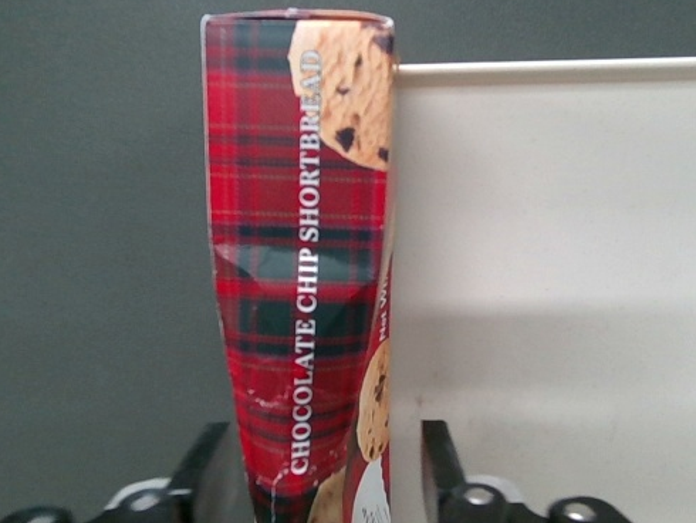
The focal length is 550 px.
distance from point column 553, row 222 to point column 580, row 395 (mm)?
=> roughly 68 millimetres
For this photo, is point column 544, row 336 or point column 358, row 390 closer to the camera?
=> point column 358, row 390
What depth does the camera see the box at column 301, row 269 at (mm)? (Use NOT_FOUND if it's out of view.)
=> roughly 121 millimetres
